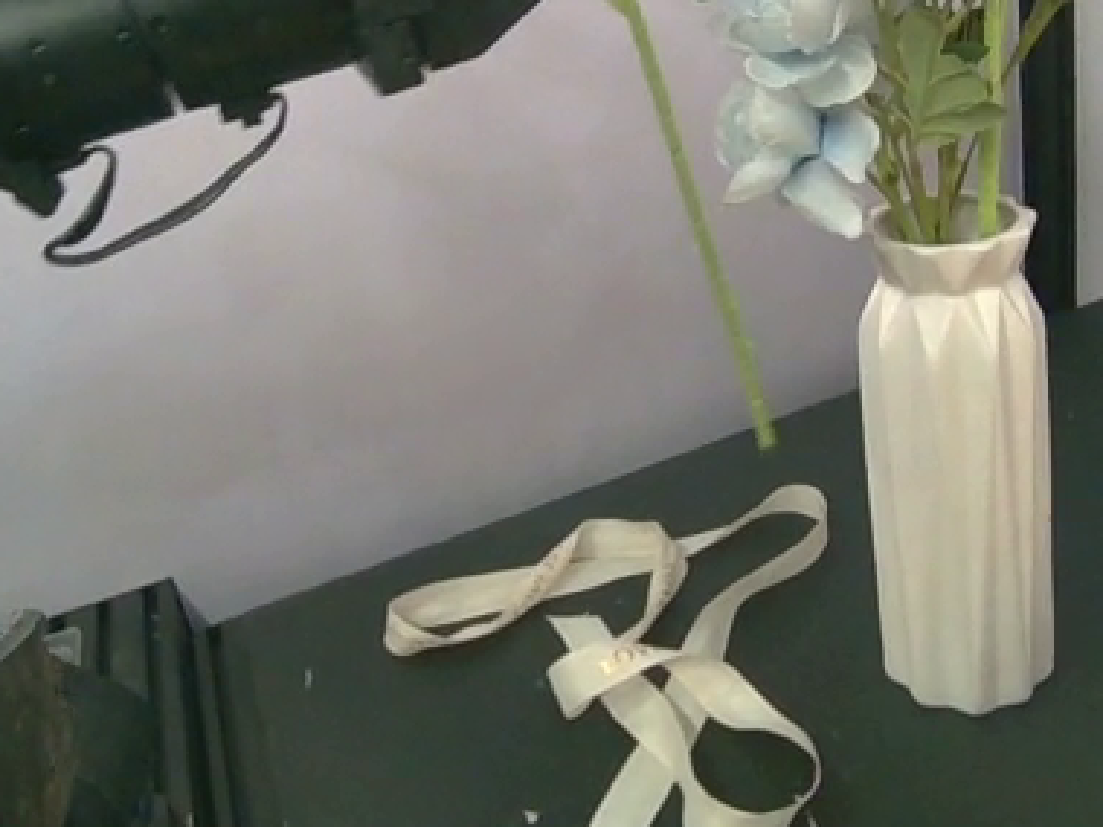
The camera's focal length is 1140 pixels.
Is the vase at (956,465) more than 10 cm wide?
no
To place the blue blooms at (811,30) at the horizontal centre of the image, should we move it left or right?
left
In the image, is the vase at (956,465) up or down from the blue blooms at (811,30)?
down
